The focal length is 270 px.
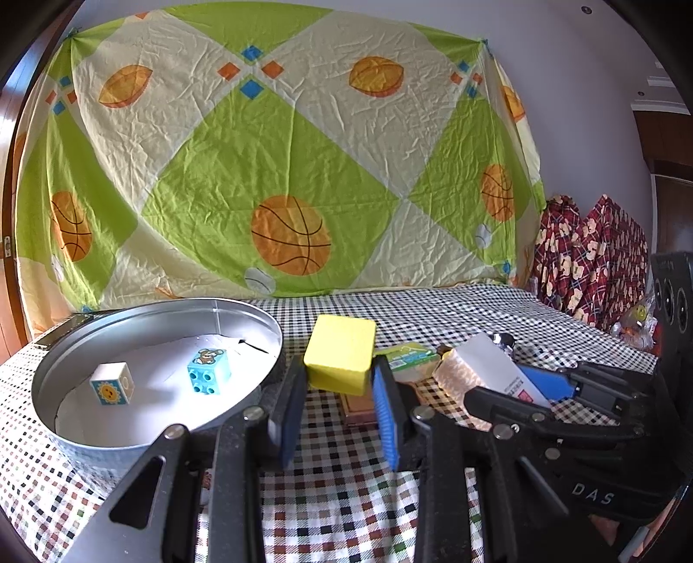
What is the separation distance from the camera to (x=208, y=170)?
406 mm

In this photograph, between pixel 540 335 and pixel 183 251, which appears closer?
pixel 540 335

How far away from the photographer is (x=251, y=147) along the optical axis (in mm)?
416

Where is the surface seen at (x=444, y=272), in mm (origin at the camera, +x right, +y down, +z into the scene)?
(256, -59, 607)

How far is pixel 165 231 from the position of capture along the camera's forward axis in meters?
0.426

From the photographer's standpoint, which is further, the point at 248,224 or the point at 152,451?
the point at 248,224

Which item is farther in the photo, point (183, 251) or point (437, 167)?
point (437, 167)

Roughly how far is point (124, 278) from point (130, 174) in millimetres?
214

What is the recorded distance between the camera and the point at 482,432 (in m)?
0.069

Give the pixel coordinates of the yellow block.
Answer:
[340,353]

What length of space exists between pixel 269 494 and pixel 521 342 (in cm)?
38.3

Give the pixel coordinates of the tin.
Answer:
[65, 368]

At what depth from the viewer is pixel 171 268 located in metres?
0.457

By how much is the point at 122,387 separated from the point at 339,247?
0.444 metres

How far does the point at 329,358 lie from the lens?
0.111 meters

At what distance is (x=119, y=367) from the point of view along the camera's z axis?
190 mm

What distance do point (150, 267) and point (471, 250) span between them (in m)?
0.742

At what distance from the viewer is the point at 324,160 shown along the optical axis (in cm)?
46.3

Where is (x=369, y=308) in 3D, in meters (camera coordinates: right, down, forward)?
(0.057, 0.022, 0.493)
